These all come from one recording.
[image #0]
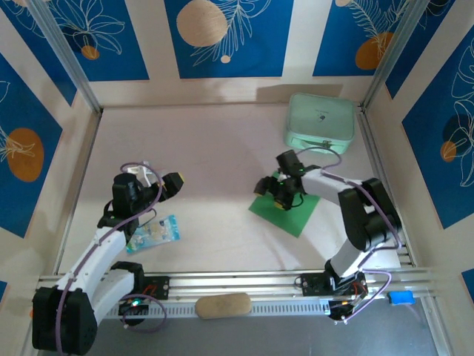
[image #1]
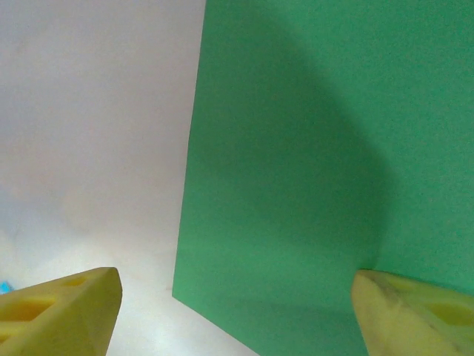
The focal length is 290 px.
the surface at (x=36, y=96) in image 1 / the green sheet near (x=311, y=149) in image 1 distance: 13.1 cm
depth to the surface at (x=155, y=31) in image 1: 8.9 cm
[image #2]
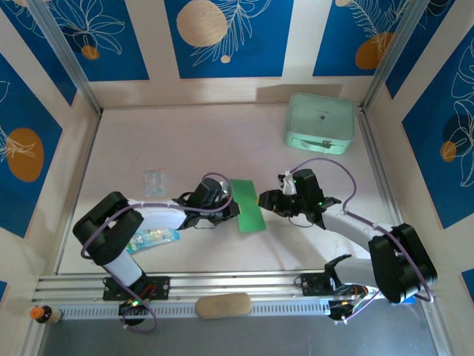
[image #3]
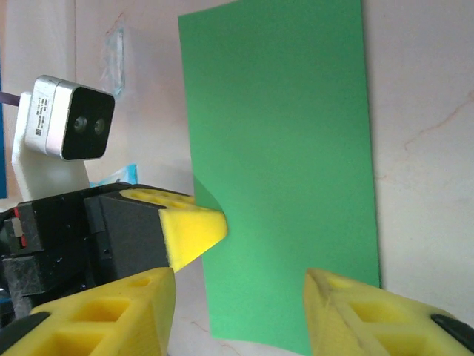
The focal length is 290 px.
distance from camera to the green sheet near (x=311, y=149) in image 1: 8.0 cm
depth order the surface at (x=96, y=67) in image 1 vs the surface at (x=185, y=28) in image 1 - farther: the surface at (x=96, y=67) in image 1
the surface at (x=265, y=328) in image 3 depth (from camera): 17.6 cm
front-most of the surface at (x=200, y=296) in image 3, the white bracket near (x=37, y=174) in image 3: the white bracket near (x=37, y=174) in image 3
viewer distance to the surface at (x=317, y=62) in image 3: 14.8 cm
